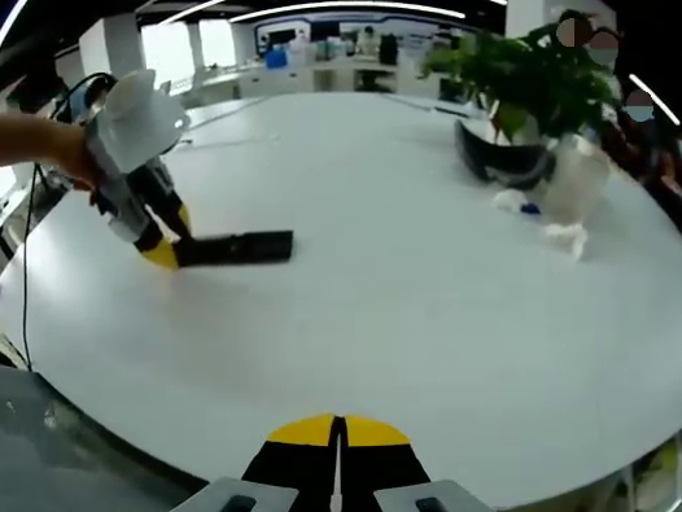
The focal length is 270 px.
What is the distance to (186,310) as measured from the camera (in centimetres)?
22.8

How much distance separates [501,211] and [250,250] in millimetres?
330

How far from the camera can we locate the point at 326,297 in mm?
238

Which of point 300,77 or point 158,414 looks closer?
point 158,414

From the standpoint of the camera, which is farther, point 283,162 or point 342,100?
point 342,100

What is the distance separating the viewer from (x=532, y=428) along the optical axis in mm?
139

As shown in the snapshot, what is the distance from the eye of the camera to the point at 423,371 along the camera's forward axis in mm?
185

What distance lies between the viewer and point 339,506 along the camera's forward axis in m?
0.113

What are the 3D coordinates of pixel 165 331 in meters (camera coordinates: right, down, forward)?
(-0.164, 0.067, 0.211)

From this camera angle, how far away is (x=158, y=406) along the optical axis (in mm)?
159

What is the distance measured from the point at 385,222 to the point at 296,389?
0.209 meters

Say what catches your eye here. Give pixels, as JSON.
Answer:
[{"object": "potted plant", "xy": [538, 78]}]

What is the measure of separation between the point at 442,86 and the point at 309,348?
2776mm

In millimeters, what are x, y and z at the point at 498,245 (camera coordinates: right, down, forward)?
(186, -16, 286)

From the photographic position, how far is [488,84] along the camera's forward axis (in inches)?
13.99

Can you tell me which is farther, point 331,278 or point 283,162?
point 283,162

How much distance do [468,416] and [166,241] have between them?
12.19 inches

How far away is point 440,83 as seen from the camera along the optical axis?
2.071 meters
